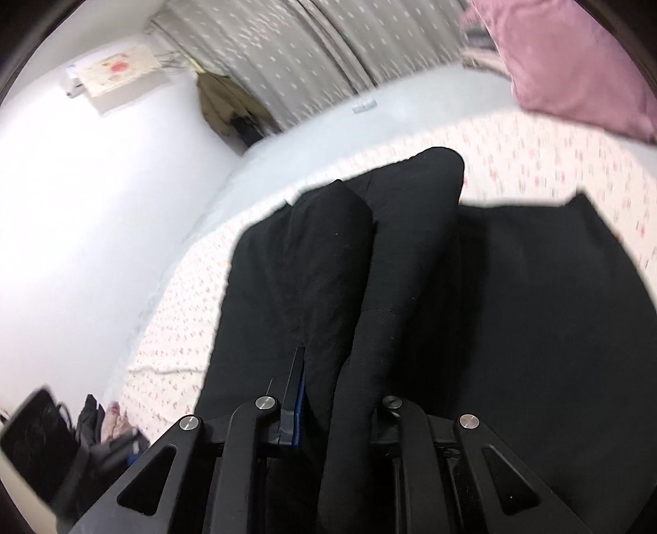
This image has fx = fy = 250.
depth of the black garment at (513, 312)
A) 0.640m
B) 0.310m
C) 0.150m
C
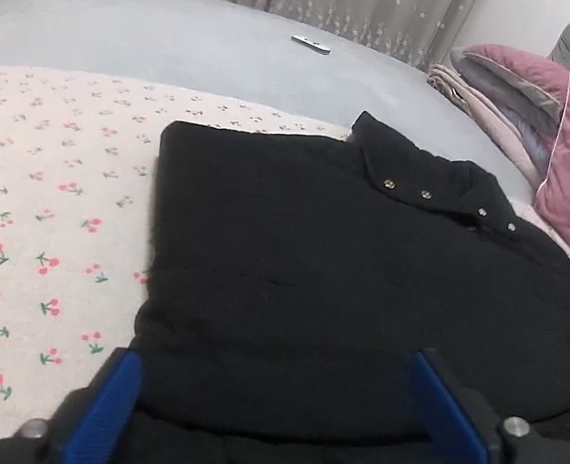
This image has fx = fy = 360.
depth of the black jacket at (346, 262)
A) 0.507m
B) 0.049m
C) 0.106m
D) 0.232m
D
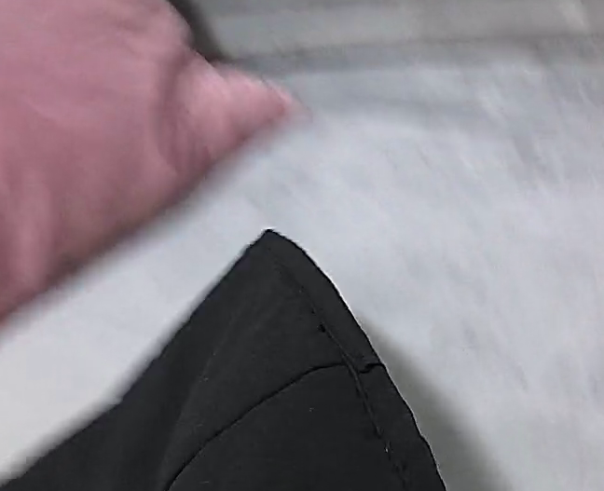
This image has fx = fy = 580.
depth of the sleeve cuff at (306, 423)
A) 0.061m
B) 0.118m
B
